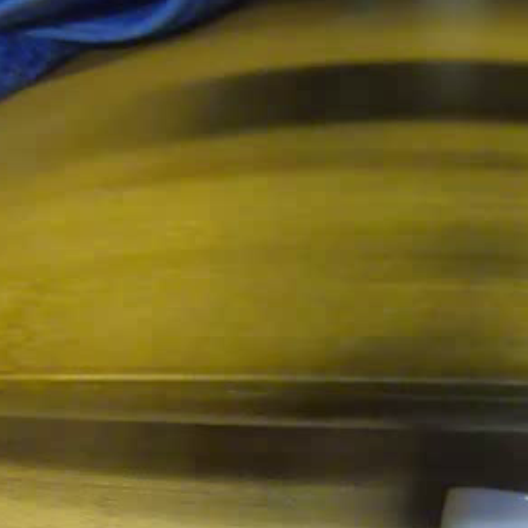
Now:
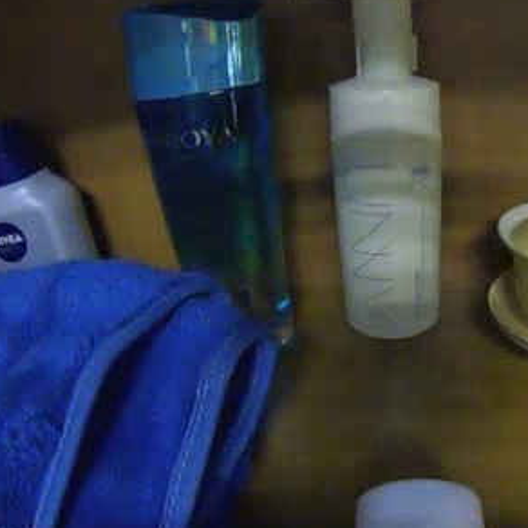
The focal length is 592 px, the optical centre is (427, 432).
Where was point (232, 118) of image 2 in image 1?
moved
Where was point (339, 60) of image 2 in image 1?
moved
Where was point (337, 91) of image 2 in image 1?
moved
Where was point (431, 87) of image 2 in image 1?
moved
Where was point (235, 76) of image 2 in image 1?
moved
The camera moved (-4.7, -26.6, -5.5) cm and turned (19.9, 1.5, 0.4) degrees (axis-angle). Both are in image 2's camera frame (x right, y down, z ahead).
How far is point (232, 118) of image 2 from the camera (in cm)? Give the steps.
In image 1: it moved, so can't triangulate
Depth: about 17.3 cm
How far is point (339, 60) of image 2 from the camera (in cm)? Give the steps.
In image 1: it moved, so can't triangulate
Depth: about 19.5 cm
